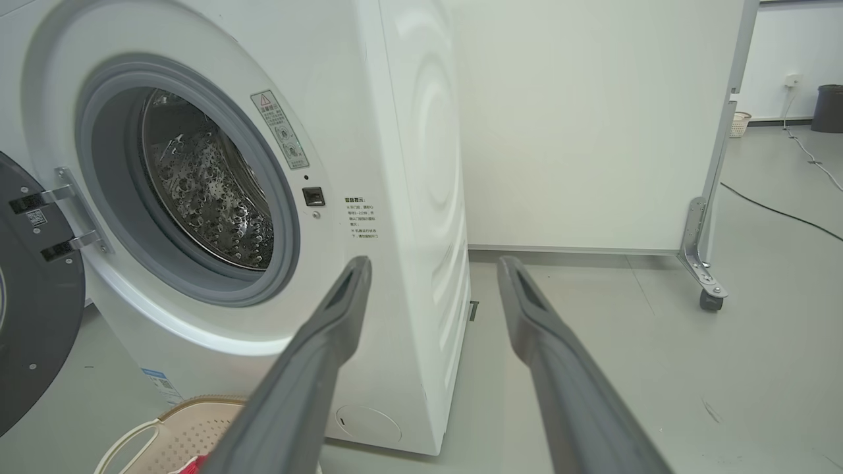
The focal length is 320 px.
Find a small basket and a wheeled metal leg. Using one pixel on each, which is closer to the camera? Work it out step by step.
Small basket: pixel (191, 426), depth ≈ 53.0 cm
Wheeled metal leg: pixel (712, 295), depth ≈ 70.5 cm
Compare the depths: 53.0 < 70.5
Closer: small basket
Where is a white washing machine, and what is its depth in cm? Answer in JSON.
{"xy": [241, 126], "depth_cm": 32.7}
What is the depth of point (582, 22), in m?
0.662
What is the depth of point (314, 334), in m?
0.076
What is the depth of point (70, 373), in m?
0.847
